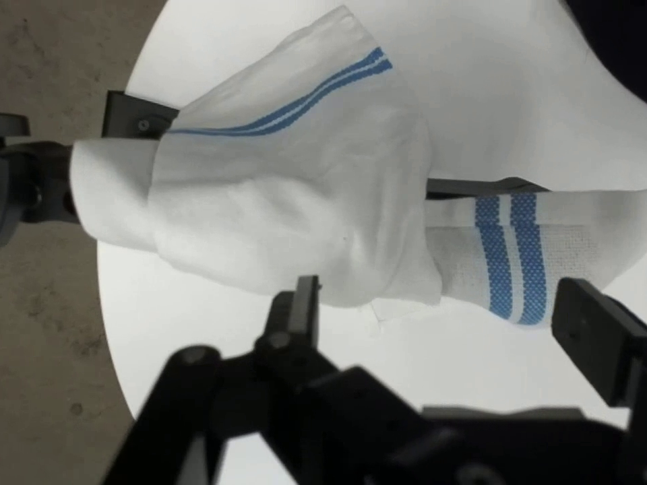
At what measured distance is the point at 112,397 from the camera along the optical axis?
1.333 m

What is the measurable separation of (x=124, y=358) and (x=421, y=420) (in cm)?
49.6

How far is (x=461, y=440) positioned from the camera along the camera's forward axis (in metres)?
0.079

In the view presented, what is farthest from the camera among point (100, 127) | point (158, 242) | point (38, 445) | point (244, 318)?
point (38, 445)

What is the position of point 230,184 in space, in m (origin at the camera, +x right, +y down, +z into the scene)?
(-0.038, -0.023, 0.203)

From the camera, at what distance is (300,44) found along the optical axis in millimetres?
310

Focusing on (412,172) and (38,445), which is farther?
(38,445)

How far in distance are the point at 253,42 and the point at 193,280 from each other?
22.9cm

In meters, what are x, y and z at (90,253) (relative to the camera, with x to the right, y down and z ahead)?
(-0.569, 0.027, 1.237)

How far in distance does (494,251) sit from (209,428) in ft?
0.484

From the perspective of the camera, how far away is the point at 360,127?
0.231 m

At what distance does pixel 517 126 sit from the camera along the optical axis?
431 mm

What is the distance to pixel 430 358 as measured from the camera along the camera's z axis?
0.499m

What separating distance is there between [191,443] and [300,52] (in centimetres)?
26.5

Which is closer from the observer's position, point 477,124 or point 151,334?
point 477,124

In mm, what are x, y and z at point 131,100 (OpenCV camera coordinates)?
(-168, -126, 444)

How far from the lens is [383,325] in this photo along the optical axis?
0.494m

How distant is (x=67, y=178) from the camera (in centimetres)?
21.1

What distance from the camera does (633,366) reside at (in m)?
0.111

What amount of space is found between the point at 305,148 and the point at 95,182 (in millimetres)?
89

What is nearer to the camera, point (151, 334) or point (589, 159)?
point (589, 159)

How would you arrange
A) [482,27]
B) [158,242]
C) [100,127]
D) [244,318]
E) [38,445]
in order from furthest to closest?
1. [38,445]
2. [100,127]
3. [244,318]
4. [482,27]
5. [158,242]

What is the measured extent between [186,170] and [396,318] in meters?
0.327
